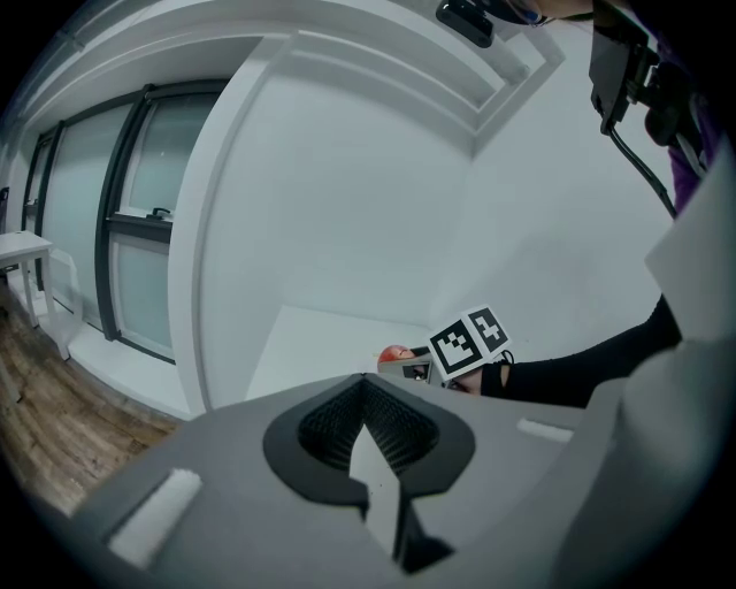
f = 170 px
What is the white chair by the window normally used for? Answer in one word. Sitting
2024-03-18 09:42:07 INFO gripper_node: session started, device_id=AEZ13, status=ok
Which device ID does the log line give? The log line gives the device ID as AEZ13.
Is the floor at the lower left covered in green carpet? No, it looks like wood.
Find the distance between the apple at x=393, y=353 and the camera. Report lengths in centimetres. 30.9 cm
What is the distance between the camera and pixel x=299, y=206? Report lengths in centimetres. 51.6 cm
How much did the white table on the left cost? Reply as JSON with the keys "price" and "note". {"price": null, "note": "The photo doesn't show what the table cost."}
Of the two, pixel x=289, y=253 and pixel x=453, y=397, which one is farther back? Pixel x=289, y=253
